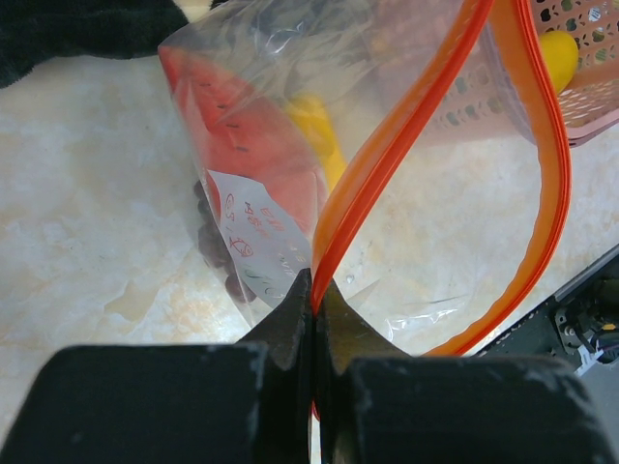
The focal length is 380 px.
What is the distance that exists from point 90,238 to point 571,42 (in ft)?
1.672

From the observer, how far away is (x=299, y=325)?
93mm

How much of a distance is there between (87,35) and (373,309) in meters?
0.331

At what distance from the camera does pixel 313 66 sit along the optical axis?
35.4 centimetres

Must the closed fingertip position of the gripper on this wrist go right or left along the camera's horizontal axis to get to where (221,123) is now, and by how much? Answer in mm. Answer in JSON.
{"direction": "left", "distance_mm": 54}

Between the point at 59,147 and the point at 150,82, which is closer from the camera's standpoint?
the point at 59,147

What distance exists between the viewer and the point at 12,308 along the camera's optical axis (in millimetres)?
278

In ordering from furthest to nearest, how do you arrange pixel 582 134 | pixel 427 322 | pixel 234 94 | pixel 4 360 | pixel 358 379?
pixel 427 322
pixel 4 360
pixel 582 134
pixel 234 94
pixel 358 379

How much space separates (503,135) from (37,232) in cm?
48.6

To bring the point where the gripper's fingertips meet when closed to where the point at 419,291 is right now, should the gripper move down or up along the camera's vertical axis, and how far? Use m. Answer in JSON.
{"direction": "down", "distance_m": 0.046}

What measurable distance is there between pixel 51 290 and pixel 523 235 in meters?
0.505

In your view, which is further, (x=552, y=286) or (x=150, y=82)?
(x=552, y=286)

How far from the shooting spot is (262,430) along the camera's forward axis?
3.9 centimetres

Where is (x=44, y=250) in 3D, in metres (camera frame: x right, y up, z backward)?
(-0.206, -0.014, -0.284)

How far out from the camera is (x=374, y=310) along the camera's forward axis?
39.8 centimetres

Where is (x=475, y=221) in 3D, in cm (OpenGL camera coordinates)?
(19.0, 1.3, -44.4)

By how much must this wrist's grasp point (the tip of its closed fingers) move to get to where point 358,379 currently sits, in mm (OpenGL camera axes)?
(3, 6, 115)

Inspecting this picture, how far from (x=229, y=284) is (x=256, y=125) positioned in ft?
0.536

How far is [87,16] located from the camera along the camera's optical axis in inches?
8.62

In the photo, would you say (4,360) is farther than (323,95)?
No

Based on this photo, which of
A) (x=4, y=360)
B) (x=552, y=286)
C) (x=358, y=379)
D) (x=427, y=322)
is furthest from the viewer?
(x=552, y=286)

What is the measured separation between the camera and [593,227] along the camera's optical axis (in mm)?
527

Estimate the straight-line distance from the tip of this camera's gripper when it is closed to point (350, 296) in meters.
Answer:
0.244

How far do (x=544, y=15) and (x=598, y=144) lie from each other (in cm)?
20.2

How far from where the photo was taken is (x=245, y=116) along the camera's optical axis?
0.226m

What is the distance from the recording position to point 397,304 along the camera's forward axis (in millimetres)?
407

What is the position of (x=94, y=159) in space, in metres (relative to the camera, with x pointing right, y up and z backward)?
(-0.173, 0.057, -0.294)
